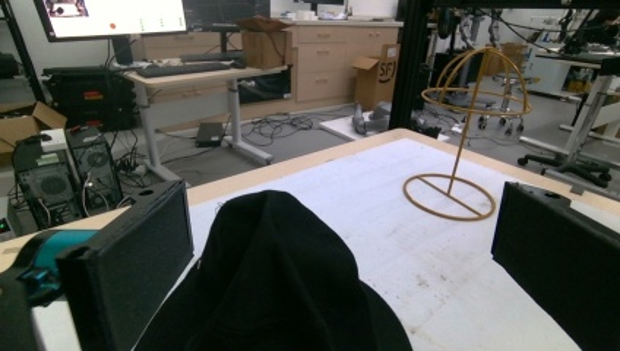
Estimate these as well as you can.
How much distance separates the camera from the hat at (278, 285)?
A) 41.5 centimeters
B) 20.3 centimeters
B
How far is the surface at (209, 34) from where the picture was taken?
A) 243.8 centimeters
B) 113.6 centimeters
A
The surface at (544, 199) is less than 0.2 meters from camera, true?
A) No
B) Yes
B
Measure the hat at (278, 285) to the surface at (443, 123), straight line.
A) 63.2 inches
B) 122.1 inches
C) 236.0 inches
B
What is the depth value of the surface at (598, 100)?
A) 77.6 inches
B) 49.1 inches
A
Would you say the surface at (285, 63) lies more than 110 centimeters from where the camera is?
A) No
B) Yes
B
